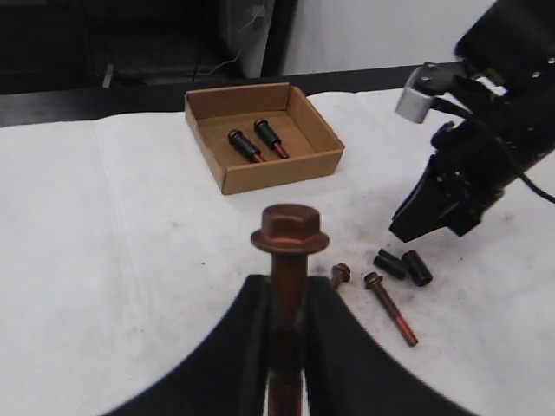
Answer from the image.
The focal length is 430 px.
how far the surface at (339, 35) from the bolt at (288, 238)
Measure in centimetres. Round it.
~129 cm
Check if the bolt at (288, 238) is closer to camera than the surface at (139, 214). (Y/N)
Y
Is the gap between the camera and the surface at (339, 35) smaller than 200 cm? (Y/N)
Y
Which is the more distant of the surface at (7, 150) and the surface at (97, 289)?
the surface at (7, 150)
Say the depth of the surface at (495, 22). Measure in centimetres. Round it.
~30 cm
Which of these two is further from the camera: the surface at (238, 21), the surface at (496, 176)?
the surface at (238, 21)
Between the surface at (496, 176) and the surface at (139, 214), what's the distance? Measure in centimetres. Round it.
~33 cm
